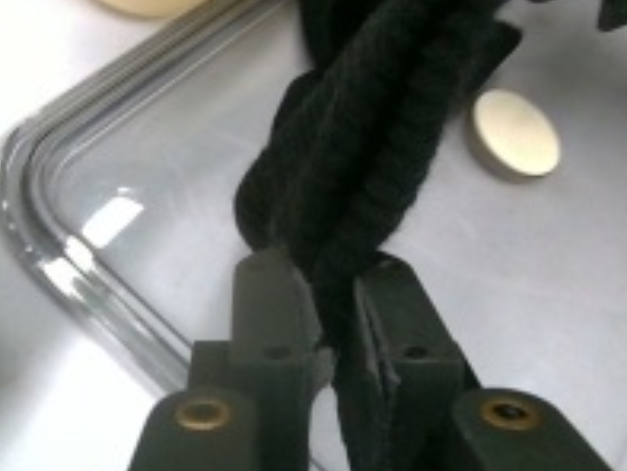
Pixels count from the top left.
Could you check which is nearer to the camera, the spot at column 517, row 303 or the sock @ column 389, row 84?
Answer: the sock @ column 389, row 84
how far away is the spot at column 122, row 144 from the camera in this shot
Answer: 18.9 cm
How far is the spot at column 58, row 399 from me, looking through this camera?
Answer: 15.3 cm
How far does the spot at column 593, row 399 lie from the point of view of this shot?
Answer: 21.7 cm
